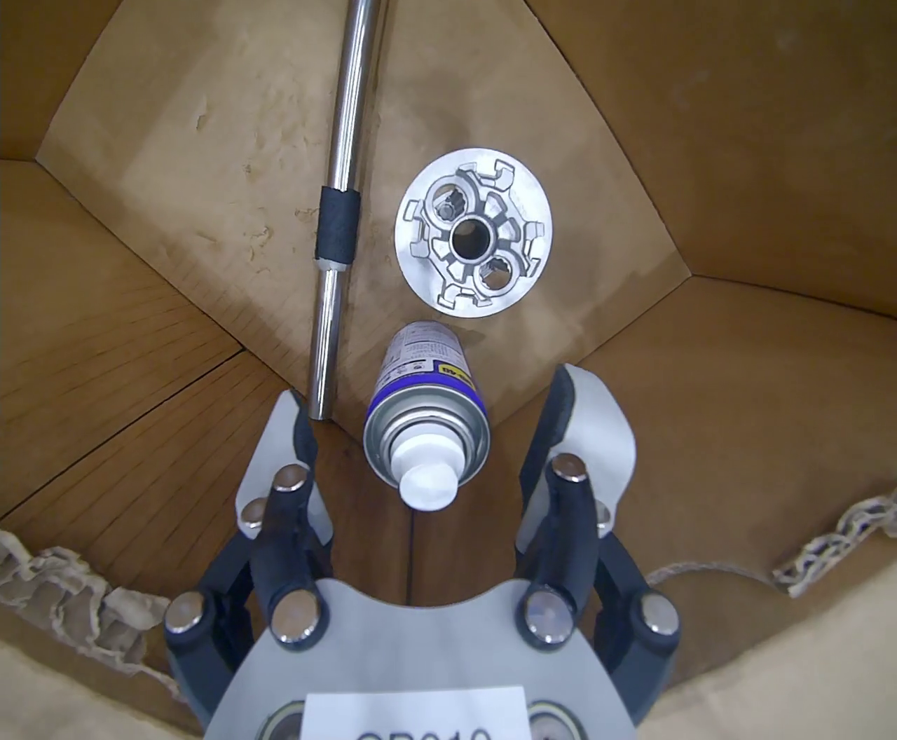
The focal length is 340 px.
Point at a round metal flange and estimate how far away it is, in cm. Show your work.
Position in the image: (476, 234)
Opposite edges: (473, 148), (473, 317)
Span in the image = 317 - 148 = 169 px
Real span ≈ 9.4 cm
Distance = focal length · real span / span in the image = 340 · 9.4 / 169 = 18.9 cm
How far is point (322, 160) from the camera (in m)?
0.174
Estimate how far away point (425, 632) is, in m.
0.062
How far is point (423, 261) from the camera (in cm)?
20.0
